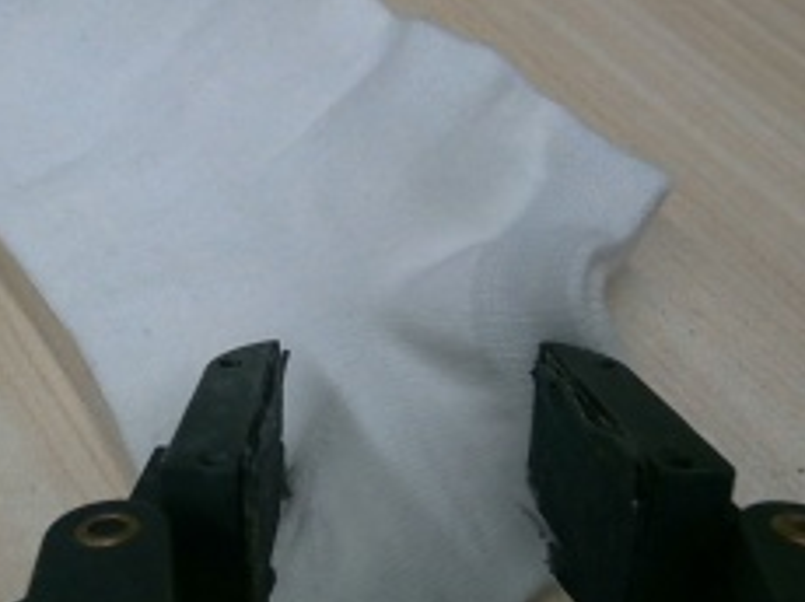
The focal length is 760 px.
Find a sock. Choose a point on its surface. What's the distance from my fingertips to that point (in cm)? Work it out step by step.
Where the fingertips would meet: at (401, 400), depth ~ 11.2 cm
Sock: at (257, 166), depth ~ 12.3 cm
Ahead = object depth - fingertip depth = 12.3 - 11.2 = 1.1 cm
Right of the fingertips ~ -2.2 cm
Down from the fingertips ~ -3.7 cm
Total distance = sqrt(ahead**2 + right**2 + down**2) = sqrt(1.1**2 + (-2.2)**2 + (-3.7)**2) = 4.4 cm
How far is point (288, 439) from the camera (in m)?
0.100
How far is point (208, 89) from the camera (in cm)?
13.2
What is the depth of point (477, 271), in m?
0.100
